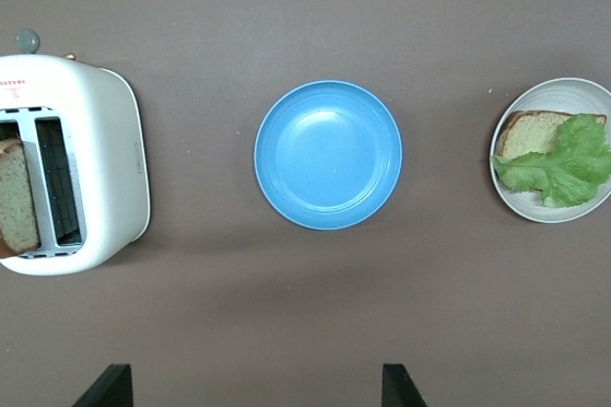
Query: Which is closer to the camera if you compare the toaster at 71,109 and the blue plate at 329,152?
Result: the toaster
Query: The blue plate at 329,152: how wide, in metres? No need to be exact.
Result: roughly 0.20 metres
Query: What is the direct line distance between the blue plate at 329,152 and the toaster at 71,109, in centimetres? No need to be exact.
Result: The distance is about 32 centimetres.
